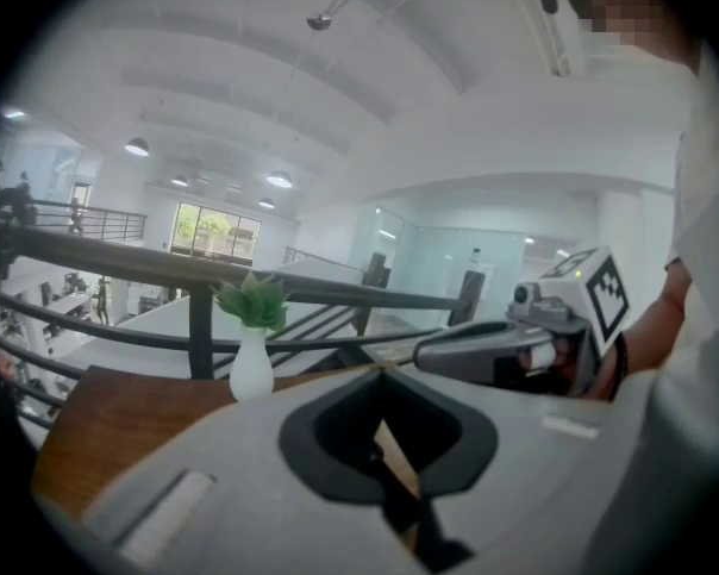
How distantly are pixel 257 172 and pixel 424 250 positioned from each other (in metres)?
5.473

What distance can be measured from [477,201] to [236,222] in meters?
7.640

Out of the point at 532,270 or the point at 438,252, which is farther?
the point at 438,252

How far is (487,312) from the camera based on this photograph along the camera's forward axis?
2896 mm

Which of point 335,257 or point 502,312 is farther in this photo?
point 335,257

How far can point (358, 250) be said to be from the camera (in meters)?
3.683

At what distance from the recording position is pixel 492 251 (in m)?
2.897

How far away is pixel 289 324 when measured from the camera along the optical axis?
2.093 metres

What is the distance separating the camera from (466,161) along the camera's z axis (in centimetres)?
142.1

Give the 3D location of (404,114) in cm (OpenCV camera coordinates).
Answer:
(68.2, -290.3, 223.7)

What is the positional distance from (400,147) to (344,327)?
9.440ft

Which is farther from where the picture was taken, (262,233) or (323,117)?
(262,233)

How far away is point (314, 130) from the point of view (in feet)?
10.081

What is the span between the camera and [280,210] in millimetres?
6303

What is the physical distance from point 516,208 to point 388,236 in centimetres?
278.2

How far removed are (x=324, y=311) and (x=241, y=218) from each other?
606.6 centimetres

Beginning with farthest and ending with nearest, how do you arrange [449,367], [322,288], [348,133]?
[348,133] > [322,288] > [449,367]

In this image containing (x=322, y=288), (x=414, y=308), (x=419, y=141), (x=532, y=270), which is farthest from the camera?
(x=532, y=270)

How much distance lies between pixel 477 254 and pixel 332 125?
3.727 meters

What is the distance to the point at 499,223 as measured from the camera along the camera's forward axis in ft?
8.954

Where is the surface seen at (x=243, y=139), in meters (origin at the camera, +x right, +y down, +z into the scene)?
(-2.977, -3.613, 3.332)

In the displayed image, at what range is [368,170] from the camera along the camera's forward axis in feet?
9.345

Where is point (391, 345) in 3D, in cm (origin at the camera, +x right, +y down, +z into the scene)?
(50.9, 96.6, 286.1)
